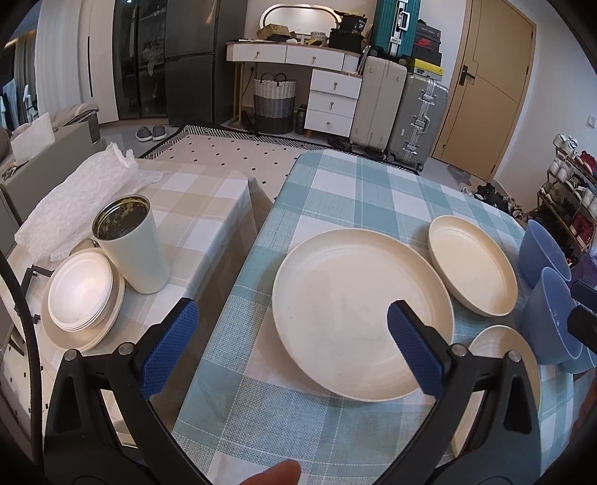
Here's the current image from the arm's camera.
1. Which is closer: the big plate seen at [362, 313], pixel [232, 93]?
That would be the big plate seen at [362, 313].
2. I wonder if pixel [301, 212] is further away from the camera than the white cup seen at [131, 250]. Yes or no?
yes
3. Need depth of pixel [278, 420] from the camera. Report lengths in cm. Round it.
Roughly 17 cm.
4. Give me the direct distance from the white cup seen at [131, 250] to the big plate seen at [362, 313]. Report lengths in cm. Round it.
About 32 cm.
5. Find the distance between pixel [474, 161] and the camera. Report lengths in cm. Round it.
219 cm or so.
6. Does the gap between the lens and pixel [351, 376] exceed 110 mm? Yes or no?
yes
